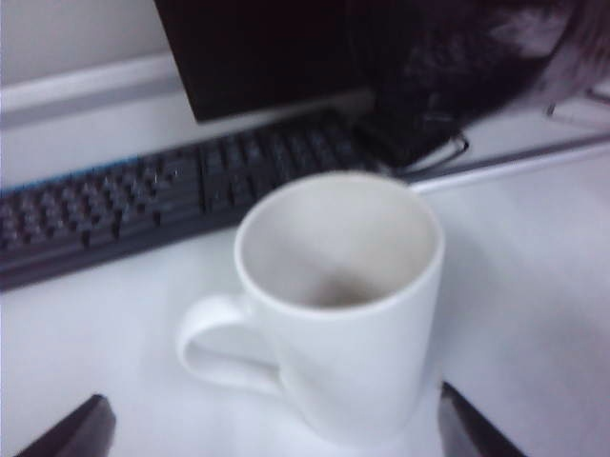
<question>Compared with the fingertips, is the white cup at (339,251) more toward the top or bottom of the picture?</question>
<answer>top</answer>
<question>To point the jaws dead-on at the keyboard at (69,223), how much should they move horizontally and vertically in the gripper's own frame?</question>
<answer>left: 20.3 cm and down: 9.7 cm</answer>
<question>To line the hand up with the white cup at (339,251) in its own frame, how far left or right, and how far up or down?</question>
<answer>right: 2.2 cm and down: 3.9 cm</answer>
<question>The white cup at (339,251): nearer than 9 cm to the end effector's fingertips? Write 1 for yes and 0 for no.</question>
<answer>0</answer>
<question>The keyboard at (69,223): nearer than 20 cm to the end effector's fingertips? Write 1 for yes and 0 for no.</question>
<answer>0</answer>
